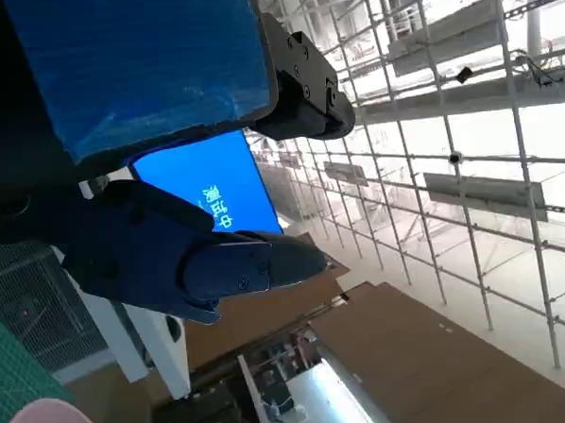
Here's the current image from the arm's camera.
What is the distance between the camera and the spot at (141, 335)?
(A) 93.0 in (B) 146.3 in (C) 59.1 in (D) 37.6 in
D
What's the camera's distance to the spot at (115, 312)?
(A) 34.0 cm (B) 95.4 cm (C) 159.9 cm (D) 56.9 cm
B
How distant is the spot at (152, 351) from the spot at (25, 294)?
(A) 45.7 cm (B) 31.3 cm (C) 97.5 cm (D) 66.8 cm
A
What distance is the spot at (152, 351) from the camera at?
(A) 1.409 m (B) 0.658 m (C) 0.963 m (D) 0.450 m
C
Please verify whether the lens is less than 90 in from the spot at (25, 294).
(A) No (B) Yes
B
